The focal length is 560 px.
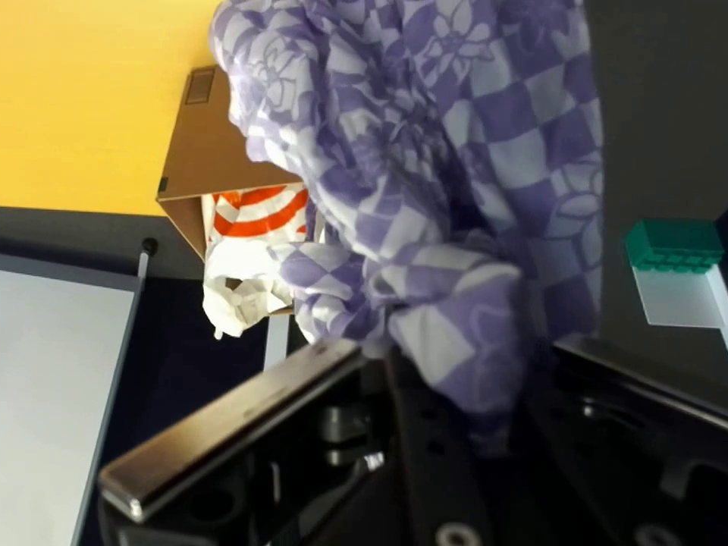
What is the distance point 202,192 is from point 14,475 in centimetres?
187.0

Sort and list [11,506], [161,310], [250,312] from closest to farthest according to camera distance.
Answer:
1. [250,312]
2. [11,506]
3. [161,310]

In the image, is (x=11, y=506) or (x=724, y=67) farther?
(x=11, y=506)

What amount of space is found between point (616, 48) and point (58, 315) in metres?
2.32

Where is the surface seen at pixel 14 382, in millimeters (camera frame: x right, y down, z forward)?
(-1396, 438, 2133)

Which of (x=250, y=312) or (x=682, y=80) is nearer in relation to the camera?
(x=250, y=312)

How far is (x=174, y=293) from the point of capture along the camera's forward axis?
2.64m

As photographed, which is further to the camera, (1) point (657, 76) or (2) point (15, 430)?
(2) point (15, 430)

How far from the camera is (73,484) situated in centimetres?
201.7

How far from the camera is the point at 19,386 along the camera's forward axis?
6.985 feet

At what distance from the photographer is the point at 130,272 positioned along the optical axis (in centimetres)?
265.4

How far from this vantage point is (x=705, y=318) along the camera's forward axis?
2.30 meters

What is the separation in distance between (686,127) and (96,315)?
2.39 metres

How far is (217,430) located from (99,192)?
3.793 ft

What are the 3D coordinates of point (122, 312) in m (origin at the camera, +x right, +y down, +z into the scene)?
(-1.090, 0.180, 2.445)

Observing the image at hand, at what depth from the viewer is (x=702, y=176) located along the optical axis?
6.851 ft

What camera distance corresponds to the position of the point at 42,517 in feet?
6.34

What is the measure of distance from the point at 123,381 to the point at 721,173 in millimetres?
2468

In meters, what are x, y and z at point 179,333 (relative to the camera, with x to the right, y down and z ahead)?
(-0.862, 0.281, 2.542)

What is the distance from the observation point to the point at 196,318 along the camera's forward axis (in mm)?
2611

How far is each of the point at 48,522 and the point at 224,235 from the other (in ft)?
5.83

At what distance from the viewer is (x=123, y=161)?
3.390 ft

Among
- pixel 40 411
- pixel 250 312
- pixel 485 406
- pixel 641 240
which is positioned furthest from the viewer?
pixel 641 240
